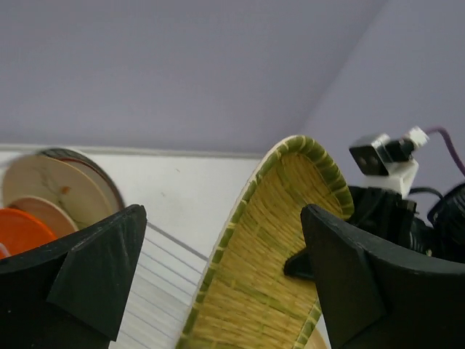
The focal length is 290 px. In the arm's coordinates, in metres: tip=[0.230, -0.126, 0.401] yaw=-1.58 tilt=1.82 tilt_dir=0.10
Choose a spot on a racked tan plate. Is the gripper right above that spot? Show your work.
Racked tan plate: at (44, 177)
Where the gripper would land: below the picture
Offset right in the picture: about -0.194 m
Offset up in the picture: about 0.225 m
Picture right, in the arm's axes = (cos(yaw), sin(yaw)) = (cos(-1.58), sin(-1.58)) = (-0.009, -1.000)
Picture up, in the arm's axes = (-sin(yaw), cos(yaw)) = (1.000, -0.009)
Move = offset right * picture right + offset up * picture up = -0.194 * (-0.009, -1.000) + 0.225 * (1.000, -0.009) = (0.227, 0.192) m
Goal = tip + move = (0.230, -0.126) + (0.227, 0.192) = (0.457, 0.066) m
Distance to move = sqrt(0.227^2 + 0.192^2) = 0.297 m
Lined up (within 0.02 m)? 0.297 >= 0.02, so no
